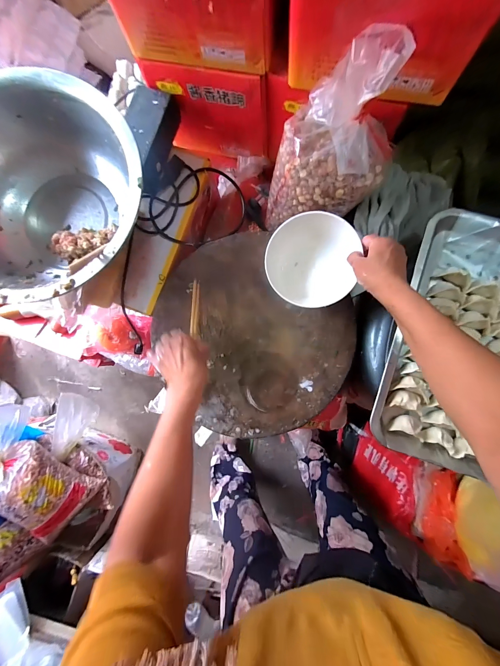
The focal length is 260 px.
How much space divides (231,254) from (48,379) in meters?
1.208

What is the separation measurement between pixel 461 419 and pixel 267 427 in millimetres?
294

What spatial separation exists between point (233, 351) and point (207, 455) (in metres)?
0.796

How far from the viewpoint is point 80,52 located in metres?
1.015

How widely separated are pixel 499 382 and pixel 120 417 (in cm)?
130.0

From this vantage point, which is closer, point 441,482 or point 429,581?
point 441,482

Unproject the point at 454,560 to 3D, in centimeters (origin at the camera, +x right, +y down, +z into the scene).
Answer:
(47.1, 52.6, 60.8)

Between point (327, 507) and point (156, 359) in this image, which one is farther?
point (327, 507)

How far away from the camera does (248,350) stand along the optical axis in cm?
50.6

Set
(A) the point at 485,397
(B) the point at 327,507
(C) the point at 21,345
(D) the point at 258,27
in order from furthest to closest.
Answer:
(C) the point at 21,345 > (B) the point at 327,507 > (D) the point at 258,27 > (A) the point at 485,397

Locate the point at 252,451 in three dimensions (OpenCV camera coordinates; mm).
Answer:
(10, 509, 1127)

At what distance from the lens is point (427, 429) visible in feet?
1.351

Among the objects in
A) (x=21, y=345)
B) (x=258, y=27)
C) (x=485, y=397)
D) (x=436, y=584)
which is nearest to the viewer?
(x=485, y=397)

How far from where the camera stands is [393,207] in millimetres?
487

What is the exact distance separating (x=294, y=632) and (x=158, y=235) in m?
0.589

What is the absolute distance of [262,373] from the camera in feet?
1.641

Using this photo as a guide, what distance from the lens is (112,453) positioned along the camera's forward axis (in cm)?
102.6

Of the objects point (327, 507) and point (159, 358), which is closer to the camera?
point (159, 358)

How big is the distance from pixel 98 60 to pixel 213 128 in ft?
3.342

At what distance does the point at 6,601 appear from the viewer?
2.167 ft

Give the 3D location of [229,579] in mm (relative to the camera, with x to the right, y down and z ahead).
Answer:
(-40, 482, 515)

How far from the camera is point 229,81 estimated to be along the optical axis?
427mm

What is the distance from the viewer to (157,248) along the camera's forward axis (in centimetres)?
52.3
